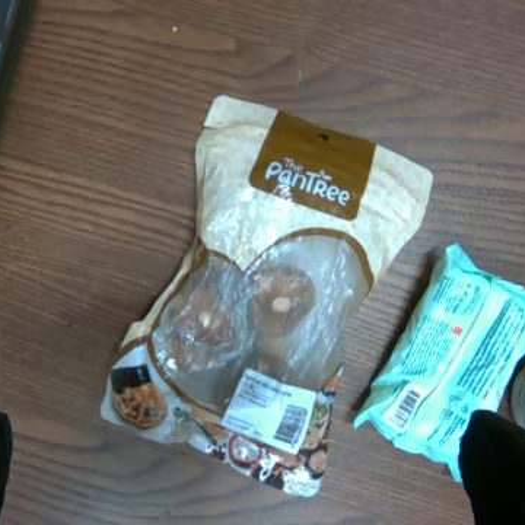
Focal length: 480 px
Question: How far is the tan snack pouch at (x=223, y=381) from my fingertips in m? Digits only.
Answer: 0.190

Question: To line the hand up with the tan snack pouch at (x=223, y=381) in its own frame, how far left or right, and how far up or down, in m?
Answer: left: 0.004, then down: 0.114

